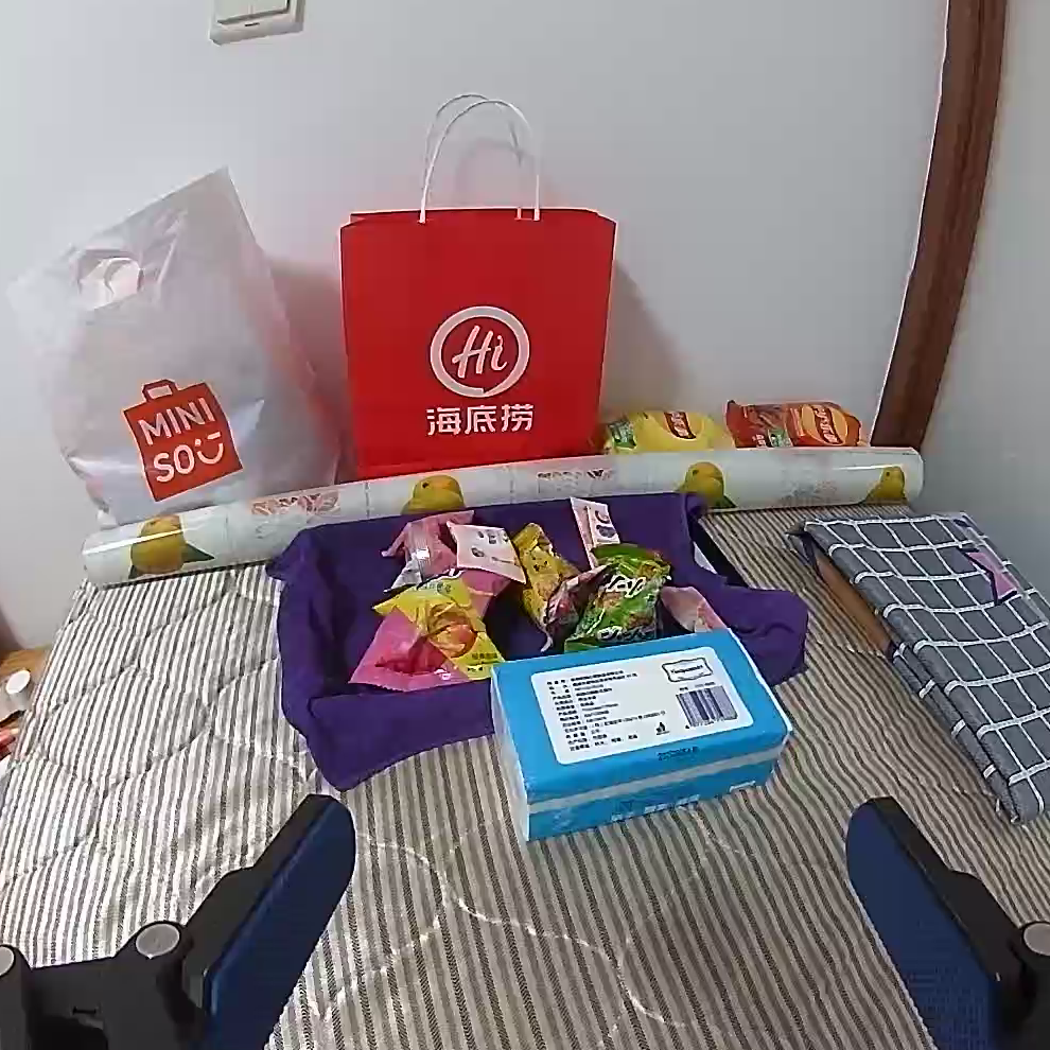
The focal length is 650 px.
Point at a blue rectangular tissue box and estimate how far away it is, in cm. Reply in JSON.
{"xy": [626, 731], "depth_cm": 34.6}
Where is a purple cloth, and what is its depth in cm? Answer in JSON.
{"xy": [355, 736], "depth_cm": 36.4}
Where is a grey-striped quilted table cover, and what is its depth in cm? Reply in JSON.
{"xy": [597, 1028], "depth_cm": 27.2}
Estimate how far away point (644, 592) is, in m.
0.413
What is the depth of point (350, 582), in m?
0.495
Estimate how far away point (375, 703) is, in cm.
36.9
